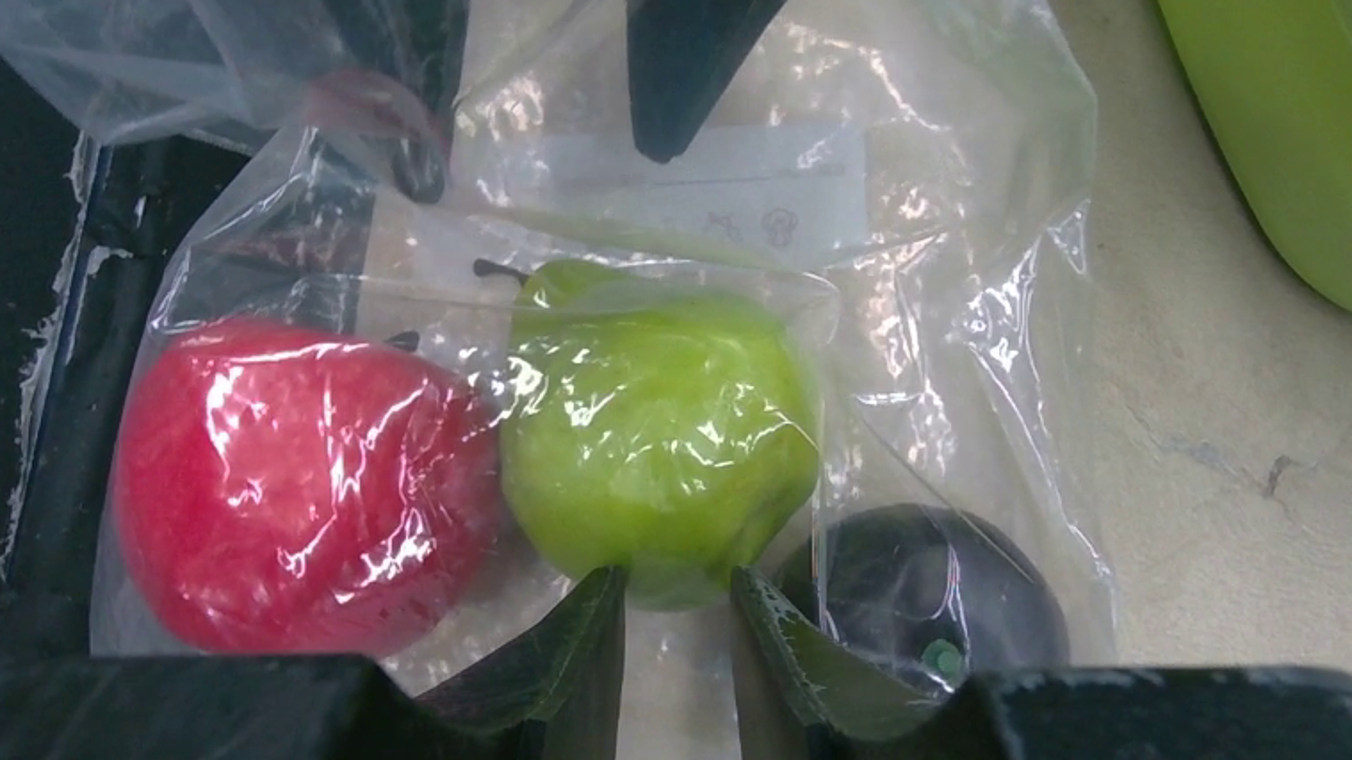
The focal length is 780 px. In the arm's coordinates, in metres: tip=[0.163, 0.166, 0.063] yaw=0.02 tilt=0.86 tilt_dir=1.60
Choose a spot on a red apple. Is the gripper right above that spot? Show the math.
Red apple: pixel (310, 511)
Spot straight below the gripper: (677, 576)
Gap right in the image ≈ -0.067 m
Gap up in the image ≈ 0.013 m
Image right, in the arm's axes = (cos(yaw), sin(yaw)) = (cos(0.02), sin(0.02)) = (1.000, 0.020)
Image up, in the arm's axes = (-sin(yaw), cos(yaw)) = (-0.020, 1.000)
Move = gap right * image right + gap up * image up = -0.067 * (1.000, 0.020) + 0.013 * (-0.020, 1.000) = (-0.067, 0.012) m
New position = tip + move = (0.163, 0.166) + (-0.067, 0.012) = (0.096, 0.178) m
Distance to move = sqrt((-0.067)^2 + 0.012^2) = 0.068 m
Lined up (within 0.02 m)? 0.068 >= 0.02, so no
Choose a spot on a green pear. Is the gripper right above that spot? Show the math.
Green pear: pixel (661, 458)
Spot straight below the gripper: (677, 576)
Gap right in the image ≈ -0.003 m
Gap up in the image ≈ 0.022 m
Image right, in the arm's axes = (cos(yaw), sin(yaw)) = (cos(0.02), sin(0.02)) = (1.000, 0.020)
Image up, in the arm's axes = (-sin(yaw), cos(yaw)) = (-0.020, 1.000)
Move = gap right * image right + gap up * image up = -0.003 * (1.000, 0.020) + 0.022 * (-0.020, 1.000) = (-0.003, 0.022) m
New position = tip + move = (0.163, 0.166) + (-0.003, 0.022) = (0.160, 0.188) m
Distance to move = sqrt((-0.003)^2 + 0.022^2) = 0.022 m
Lined up (within 0.02 m)? 0.022 >= 0.02, so no
